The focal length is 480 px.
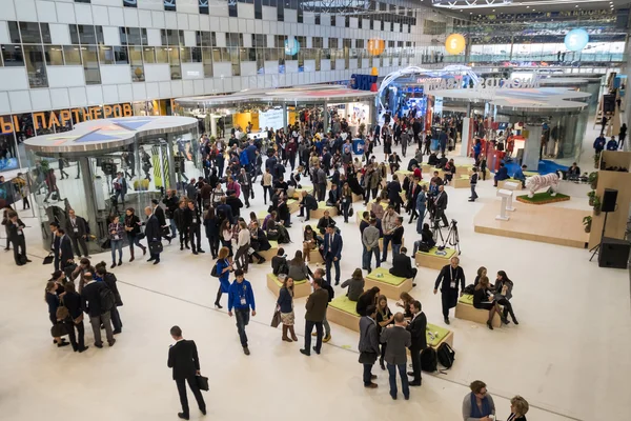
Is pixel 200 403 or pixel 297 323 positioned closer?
pixel 200 403

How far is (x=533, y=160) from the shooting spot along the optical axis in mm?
20422

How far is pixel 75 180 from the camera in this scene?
38.9 feet

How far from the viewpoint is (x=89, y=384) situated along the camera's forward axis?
278 inches

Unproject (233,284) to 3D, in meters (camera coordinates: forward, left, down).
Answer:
(7.42, 1.26, 1.15)

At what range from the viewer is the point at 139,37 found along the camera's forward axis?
26.4 meters

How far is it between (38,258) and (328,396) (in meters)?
9.02

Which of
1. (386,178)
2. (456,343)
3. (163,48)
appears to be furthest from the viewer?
(163,48)

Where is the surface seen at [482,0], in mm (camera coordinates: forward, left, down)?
(51312, -17876, -22500)

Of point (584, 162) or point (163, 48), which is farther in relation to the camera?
point (163, 48)

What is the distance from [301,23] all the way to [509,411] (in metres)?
38.3

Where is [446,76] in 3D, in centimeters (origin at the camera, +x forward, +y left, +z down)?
(3528, -965, -989)

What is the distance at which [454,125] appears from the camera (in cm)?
2603

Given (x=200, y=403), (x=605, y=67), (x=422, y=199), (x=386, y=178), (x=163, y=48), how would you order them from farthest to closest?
(x=605, y=67), (x=163, y=48), (x=386, y=178), (x=422, y=199), (x=200, y=403)

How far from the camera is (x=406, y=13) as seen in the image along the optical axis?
58406 millimetres

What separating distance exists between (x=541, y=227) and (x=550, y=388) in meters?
7.19

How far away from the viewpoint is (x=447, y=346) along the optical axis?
288 inches

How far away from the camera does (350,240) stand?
41.9ft

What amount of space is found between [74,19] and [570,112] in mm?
22949

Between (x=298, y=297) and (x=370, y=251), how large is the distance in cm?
199

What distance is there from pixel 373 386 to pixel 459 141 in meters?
24.0

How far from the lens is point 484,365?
7.36 meters

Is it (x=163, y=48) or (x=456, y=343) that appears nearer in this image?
(x=456, y=343)
